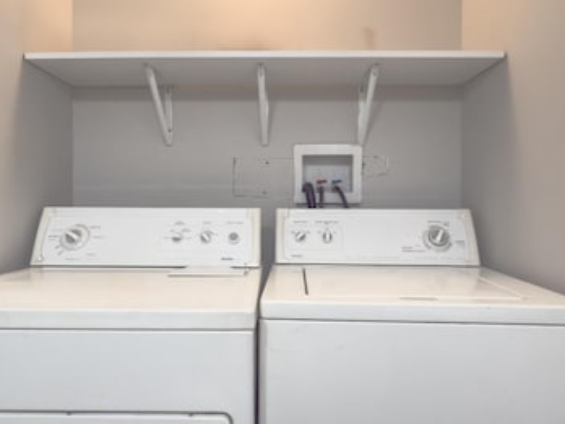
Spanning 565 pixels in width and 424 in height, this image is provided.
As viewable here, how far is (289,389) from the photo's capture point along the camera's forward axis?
36.2 inches

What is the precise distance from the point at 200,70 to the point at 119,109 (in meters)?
0.43

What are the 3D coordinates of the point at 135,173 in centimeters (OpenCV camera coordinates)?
(-59, -16, 184)

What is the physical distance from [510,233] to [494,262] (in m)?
0.16

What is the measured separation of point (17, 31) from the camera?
4.68 ft

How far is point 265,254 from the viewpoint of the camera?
73.0 inches

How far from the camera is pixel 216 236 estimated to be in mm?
1573

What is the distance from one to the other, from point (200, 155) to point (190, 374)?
109 cm

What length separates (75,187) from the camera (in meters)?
1.85

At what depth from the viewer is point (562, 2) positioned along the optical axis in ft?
3.77

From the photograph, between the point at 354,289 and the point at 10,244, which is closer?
the point at 354,289

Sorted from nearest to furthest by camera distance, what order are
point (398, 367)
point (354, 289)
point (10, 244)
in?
1. point (398, 367)
2. point (354, 289)
3. point (10, 244)

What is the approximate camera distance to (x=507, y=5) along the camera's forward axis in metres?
1.44

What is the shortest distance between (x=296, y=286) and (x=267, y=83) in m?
0.92

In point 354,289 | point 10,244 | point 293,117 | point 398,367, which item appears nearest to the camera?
point 398,367

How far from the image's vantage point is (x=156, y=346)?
90cm

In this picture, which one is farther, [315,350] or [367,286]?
[367,286]

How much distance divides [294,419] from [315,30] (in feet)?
4.67

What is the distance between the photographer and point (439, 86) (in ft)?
5.97

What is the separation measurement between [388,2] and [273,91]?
1.82 feet

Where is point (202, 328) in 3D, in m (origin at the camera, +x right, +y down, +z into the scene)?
(-0.16, 0.23, 0.90)

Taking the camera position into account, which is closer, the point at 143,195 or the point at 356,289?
the point at 356,289

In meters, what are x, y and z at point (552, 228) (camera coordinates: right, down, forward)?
(0.68, 0.04, 1.19)
